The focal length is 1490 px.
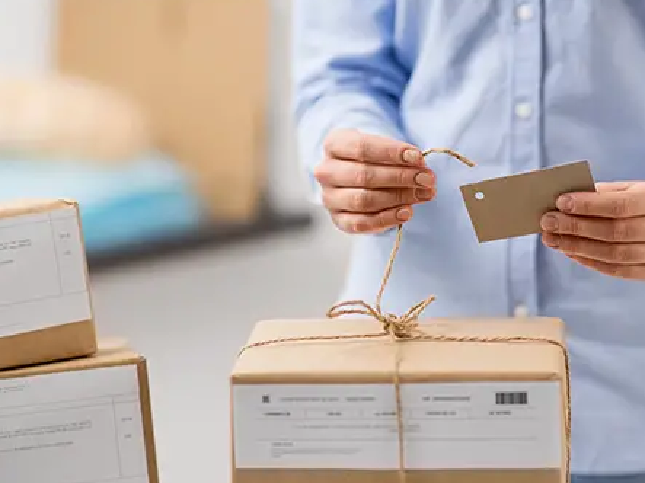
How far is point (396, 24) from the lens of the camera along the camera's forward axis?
1.46 meters

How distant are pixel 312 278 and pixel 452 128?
2305 mm

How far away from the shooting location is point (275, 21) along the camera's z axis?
378cm

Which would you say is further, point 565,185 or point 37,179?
point 37,179

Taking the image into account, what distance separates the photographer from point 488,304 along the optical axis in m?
1.38

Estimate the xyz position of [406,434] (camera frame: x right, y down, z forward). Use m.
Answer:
(0.06, 0.13, 1.00)

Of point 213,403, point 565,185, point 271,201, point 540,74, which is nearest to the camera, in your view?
point 565,185

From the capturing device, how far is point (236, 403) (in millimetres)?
1010

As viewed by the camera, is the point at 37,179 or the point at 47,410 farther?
the point at 37,179

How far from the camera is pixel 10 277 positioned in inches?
46.0

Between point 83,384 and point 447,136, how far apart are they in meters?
0.43

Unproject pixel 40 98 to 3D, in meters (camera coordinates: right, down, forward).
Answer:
(-0.70, -0.35, 3.74)

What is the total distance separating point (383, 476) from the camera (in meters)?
1.00

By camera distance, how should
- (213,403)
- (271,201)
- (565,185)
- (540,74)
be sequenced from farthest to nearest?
(271,201) → (213,403) → (540,74) → (565,185)

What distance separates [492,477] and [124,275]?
104 inches

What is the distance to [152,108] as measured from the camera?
12.6ft

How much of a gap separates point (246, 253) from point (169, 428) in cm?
80

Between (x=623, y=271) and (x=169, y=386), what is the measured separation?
6.91 ft

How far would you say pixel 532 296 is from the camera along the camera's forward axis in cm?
137

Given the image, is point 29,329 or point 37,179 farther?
point 37,179

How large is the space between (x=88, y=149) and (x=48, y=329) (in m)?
2.58

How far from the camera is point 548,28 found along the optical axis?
1351 millimetres

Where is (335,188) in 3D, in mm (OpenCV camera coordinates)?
(11, -46, 1283)
